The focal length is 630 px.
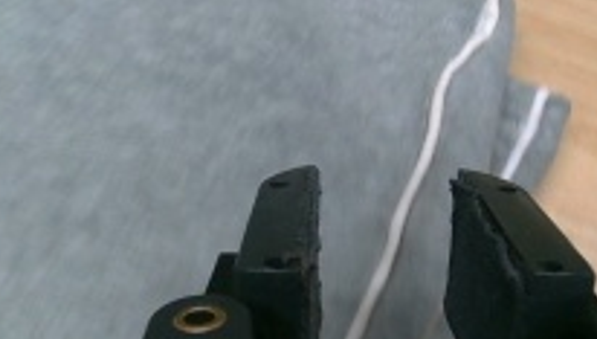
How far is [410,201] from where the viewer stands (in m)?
0.148

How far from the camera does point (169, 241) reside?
14.0 centimetres

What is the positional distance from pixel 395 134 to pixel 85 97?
80 mm

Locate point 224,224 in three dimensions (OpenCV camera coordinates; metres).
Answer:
(-0.016, 0.013, 0.143)

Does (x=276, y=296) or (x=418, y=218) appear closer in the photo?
(x=276, y=296)

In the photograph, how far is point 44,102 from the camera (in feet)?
0.548

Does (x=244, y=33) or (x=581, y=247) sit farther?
(x=244, y=33)

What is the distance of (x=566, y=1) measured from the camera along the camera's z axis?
0.184 metres

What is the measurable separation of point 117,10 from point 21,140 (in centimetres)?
4.6

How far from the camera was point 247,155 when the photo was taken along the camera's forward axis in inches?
6.16

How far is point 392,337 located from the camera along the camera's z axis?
0.442 feet

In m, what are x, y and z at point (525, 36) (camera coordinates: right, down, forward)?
(0.065, -0.038, 0.178)

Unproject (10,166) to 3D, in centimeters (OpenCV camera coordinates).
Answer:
(-7.0, 0.0, 15.9)

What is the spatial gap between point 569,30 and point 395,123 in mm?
63

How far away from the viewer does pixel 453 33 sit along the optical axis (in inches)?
6.81

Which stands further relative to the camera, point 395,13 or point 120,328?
point 395,13

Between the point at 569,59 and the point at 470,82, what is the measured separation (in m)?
0.034

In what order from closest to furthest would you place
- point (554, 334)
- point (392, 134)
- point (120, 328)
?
1. point (554, 334)
2. point (120, 328)
3. point (392, 134)

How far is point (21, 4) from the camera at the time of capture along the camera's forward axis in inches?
7.21

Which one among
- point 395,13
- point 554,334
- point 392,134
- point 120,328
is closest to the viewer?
point 554,334

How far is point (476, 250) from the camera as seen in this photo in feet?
0.283

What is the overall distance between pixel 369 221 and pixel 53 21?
105mm

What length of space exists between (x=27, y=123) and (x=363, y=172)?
3.39 inches
